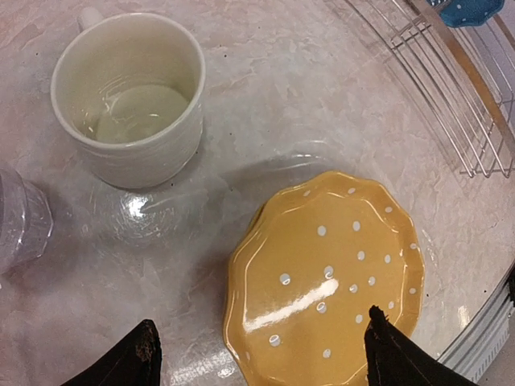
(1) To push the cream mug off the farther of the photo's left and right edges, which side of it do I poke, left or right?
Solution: left
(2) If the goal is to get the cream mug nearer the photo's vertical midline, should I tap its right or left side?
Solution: left
